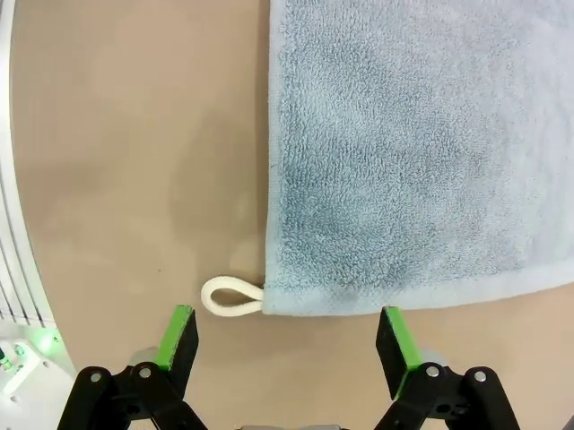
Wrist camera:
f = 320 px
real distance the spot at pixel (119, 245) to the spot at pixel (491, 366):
26.0 cm
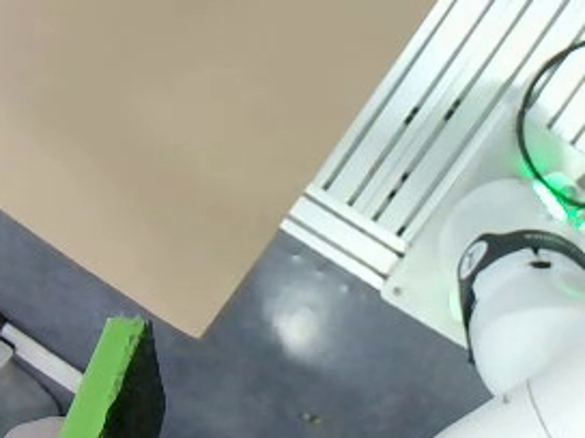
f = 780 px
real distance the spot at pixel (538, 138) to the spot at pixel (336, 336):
103.8 cm
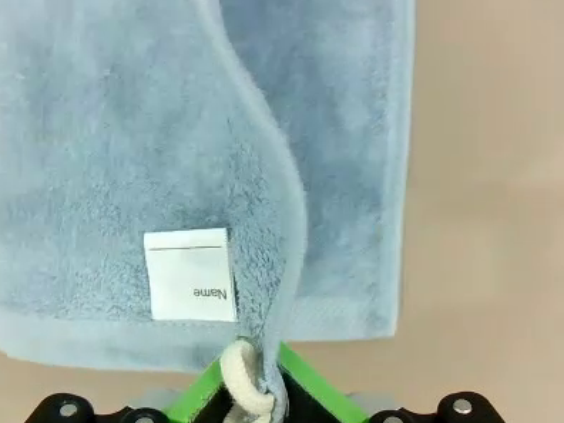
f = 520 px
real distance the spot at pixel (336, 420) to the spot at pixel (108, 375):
13.7 cm
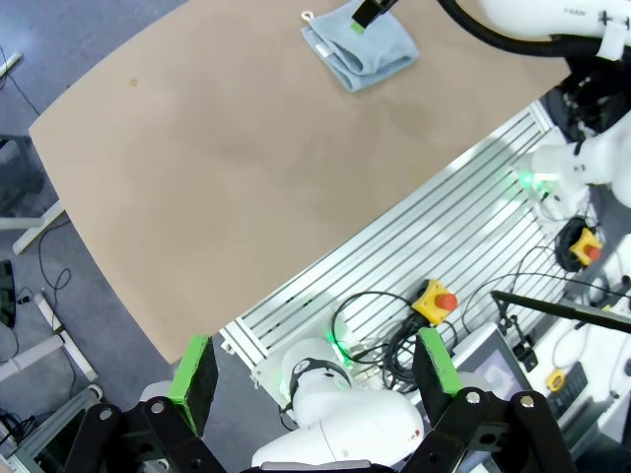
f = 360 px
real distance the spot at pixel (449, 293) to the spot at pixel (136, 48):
85.4 cm
